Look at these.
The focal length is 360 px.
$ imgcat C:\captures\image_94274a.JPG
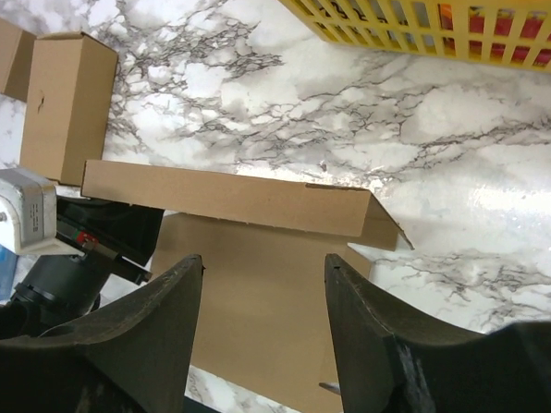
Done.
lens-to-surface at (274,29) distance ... 14.9 in
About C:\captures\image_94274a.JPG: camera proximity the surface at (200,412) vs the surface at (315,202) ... the surface at (315,202)
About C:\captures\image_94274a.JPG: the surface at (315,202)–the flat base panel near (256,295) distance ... 7.7 in
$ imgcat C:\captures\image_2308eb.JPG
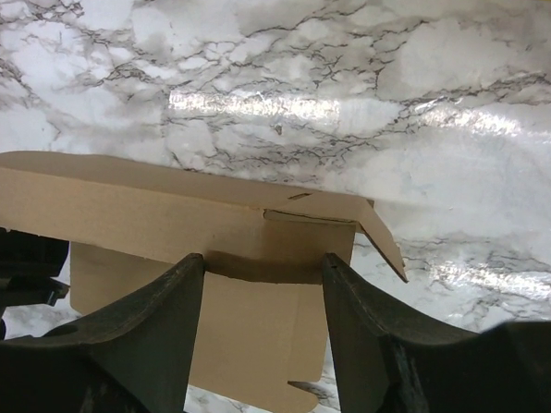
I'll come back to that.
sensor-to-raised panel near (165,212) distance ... 6.1 in
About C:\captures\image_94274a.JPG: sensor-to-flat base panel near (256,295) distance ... 14.6 in
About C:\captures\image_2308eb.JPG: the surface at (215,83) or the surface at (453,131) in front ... the surface at (453,131)
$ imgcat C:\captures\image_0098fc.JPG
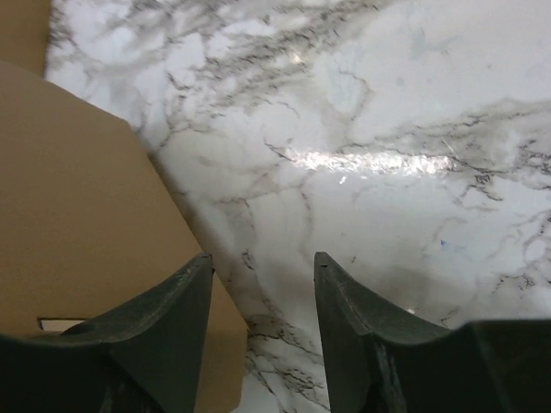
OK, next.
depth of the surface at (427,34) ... 6.8 in
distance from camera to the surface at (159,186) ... 9.8 in
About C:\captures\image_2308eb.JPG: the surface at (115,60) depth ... 11.9 in
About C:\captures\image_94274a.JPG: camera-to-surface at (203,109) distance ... 16.2 in
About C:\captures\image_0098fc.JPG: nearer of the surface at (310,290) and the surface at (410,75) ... the surface at (410,75)
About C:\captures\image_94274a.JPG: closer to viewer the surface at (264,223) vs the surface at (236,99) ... the surface at (264,223)
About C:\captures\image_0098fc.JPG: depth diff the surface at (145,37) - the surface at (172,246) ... 3.8 in
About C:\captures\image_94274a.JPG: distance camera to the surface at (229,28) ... 15.9 in
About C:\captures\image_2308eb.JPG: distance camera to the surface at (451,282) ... 10.0 in
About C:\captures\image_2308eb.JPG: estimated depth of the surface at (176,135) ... 11.7 in
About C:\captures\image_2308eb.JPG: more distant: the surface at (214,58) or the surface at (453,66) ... the surface at (214,58)
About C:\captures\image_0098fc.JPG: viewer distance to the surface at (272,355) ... 8.5 in
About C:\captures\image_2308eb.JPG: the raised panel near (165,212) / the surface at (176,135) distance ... 6.2 in
